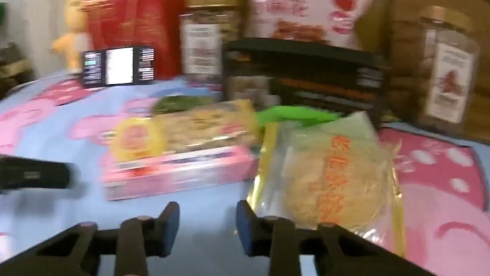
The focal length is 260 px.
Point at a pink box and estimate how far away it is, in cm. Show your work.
Location: (180, 168)
Opposite edges: (104, 183), (256, 159)
Size in pixels = √((256 − 104)² + (183 − 159)²) = 154 px
Actual size ≈ 12.0 cm
Depth = focal length × actual size / size in pixels = 260 × 12.0 / 154 = 20.3 cm
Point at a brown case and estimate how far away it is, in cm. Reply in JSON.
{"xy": [404, 41], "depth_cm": 33.4}
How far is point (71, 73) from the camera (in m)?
0.59
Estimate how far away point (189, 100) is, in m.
0.34
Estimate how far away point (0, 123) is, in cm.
36.8
